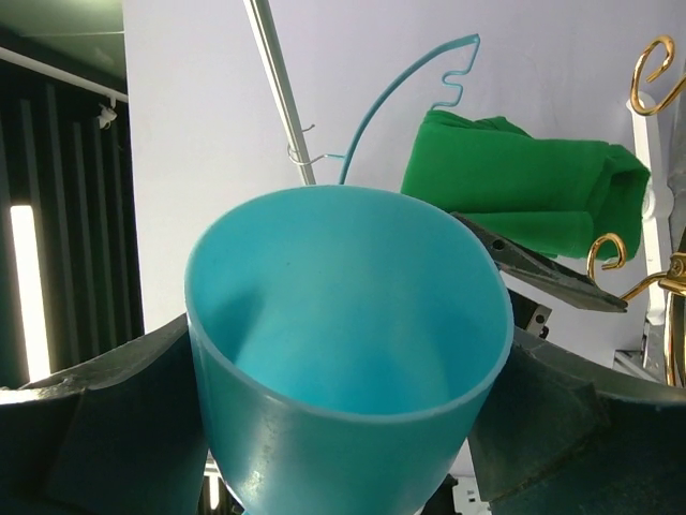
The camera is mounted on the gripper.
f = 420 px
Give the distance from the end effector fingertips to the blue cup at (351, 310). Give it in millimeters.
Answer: ~7 mm
